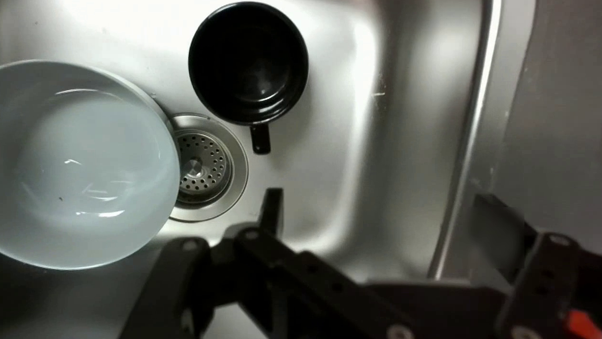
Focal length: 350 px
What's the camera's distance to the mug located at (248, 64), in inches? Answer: 11 in.
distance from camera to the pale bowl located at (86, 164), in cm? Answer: 36 cm.
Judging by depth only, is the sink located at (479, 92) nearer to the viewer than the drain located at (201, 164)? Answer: Yes.
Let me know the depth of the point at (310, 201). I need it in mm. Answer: 401 mm.
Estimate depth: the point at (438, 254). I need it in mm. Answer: 276 mm.
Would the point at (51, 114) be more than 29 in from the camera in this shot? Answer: No.
